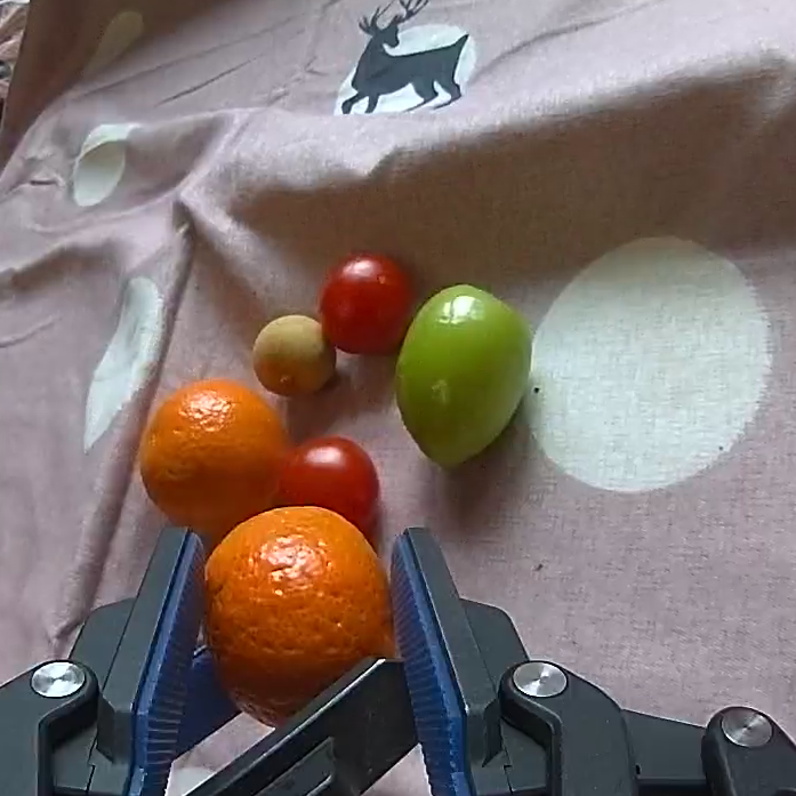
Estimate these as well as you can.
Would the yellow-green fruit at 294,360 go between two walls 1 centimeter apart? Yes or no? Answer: no
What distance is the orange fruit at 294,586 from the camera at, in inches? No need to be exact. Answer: 5 inches
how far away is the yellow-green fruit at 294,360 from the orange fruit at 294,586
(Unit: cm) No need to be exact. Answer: 10 centimeters
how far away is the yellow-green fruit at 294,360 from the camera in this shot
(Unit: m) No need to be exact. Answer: 0.22 meters
